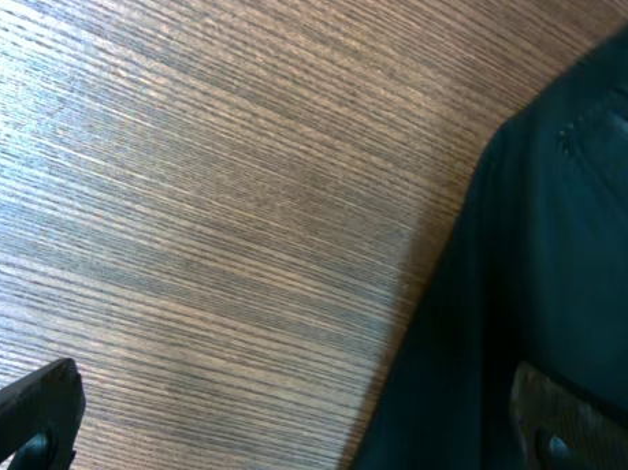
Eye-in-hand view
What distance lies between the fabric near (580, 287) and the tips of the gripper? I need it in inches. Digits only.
5.2

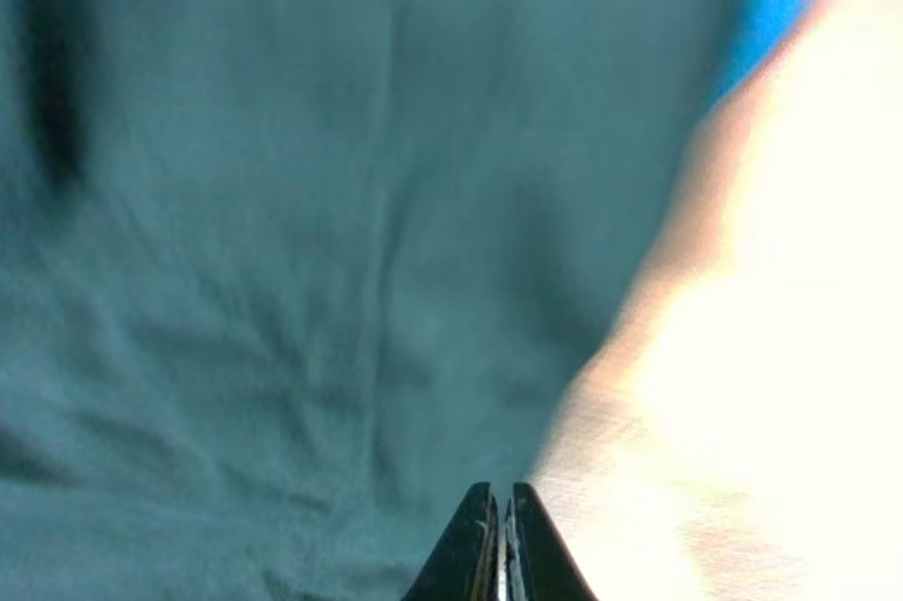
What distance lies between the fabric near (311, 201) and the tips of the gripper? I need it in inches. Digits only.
5.8

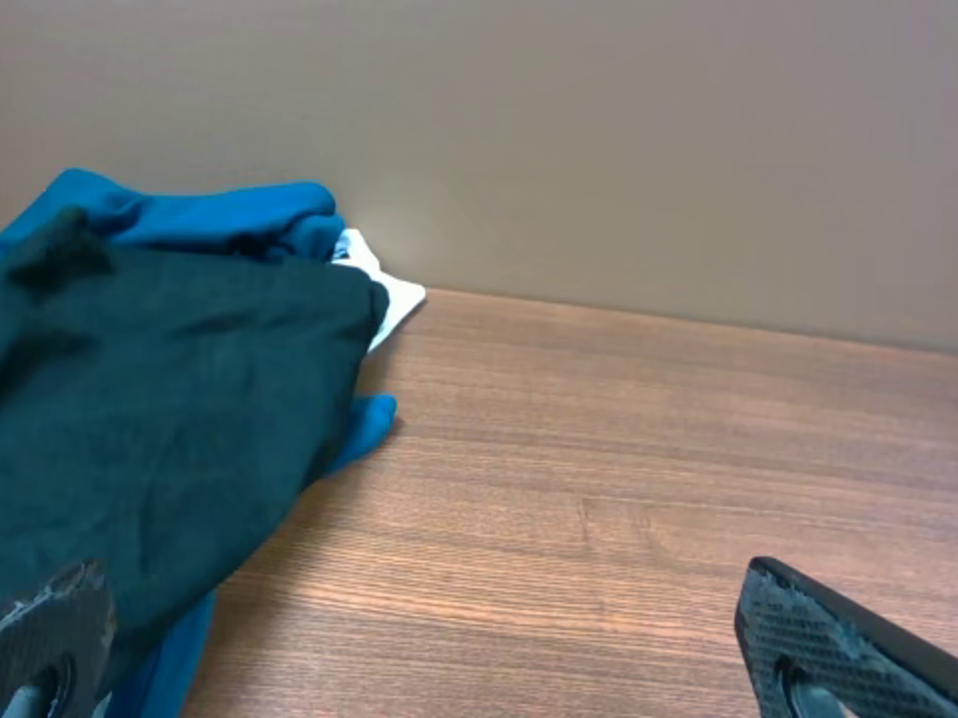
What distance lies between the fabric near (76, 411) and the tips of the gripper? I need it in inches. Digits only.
11.2

